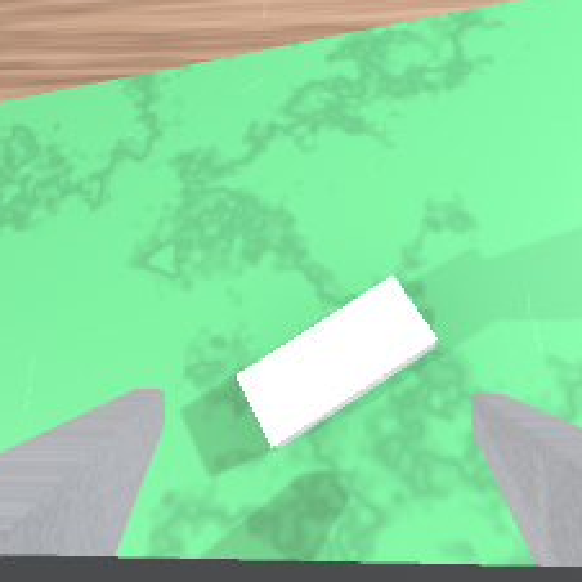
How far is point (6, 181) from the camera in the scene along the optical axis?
22.6 centimetres

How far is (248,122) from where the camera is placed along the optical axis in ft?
0.693

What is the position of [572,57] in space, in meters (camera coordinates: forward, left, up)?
(0.193, -0.103, 0.086)

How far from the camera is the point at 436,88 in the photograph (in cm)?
20.0

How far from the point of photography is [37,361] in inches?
8.05

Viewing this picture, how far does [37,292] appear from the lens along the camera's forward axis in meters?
0.211

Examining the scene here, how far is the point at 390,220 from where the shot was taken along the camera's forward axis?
0.192m

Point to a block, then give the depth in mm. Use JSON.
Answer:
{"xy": [336, 361], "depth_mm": 167}

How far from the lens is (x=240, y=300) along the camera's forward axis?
0.196 meters

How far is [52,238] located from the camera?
8.47 inches
